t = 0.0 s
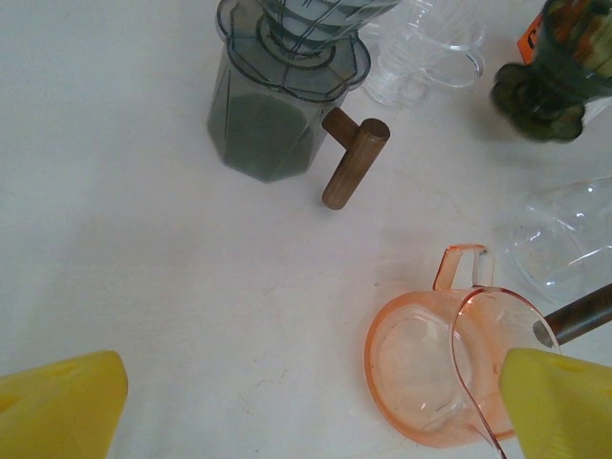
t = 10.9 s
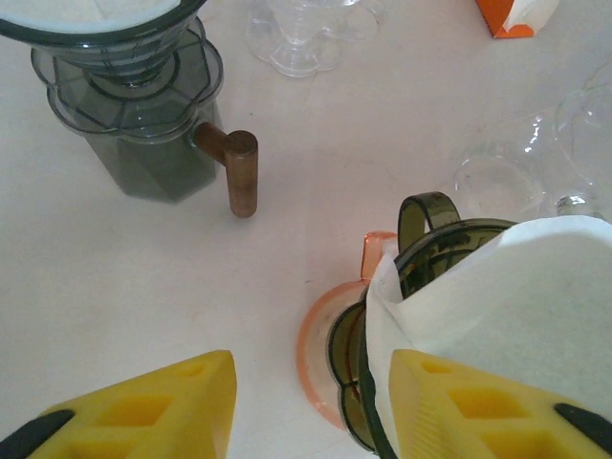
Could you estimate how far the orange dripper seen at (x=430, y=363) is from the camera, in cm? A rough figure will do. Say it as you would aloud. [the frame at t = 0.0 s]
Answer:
twenty-eight centimetres
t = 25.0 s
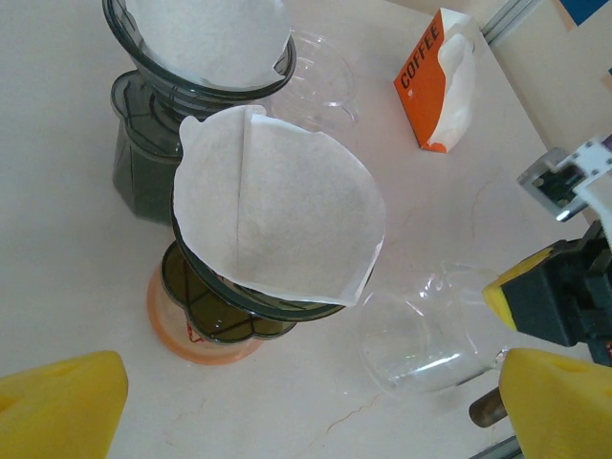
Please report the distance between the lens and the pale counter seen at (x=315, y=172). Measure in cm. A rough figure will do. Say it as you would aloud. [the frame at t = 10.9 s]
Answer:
thirty-one centimetres
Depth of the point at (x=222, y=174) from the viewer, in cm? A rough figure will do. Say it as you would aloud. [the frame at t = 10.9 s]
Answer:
thirty centimetres
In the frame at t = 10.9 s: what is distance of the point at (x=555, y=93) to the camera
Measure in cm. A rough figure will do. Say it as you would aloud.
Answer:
thirty-nine centimetres
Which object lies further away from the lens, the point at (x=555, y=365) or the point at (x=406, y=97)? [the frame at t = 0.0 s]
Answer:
the point at (x=406, y=97)
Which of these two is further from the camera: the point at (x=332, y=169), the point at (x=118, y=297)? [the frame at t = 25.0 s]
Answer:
the point at (x=118, y=297)
